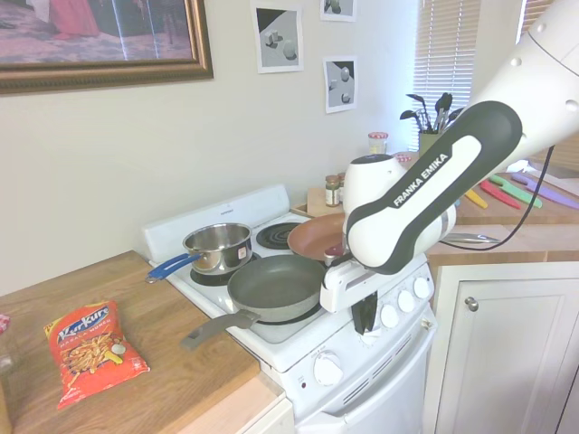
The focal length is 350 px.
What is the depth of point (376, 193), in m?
0.54
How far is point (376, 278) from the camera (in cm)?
64.4
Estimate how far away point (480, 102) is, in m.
0.36
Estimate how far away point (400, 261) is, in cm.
44.3
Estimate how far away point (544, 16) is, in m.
0.33
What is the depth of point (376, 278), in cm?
64.4
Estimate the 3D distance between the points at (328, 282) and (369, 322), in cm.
16.6
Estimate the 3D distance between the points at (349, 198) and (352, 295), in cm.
17.2
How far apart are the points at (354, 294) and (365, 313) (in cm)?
7.9
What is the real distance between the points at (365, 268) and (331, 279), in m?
0.07
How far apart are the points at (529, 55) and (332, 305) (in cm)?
42.3
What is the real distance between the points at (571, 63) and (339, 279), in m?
0.39
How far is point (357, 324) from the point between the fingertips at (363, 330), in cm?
2.6
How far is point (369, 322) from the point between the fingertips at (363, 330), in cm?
2.7
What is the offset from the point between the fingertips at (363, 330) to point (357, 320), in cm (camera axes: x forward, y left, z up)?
-2.0, 1.5, 2.6
